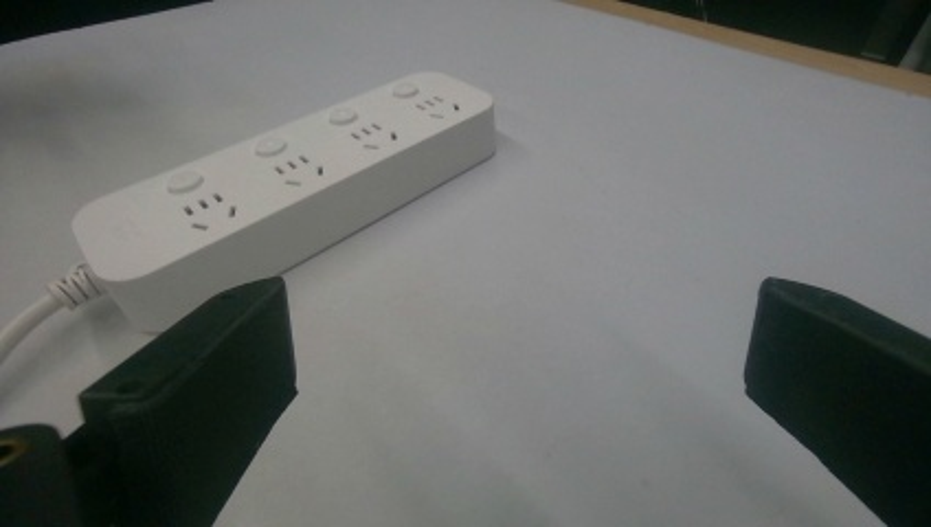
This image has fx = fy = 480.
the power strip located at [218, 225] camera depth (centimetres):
19
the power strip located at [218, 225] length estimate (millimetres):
201
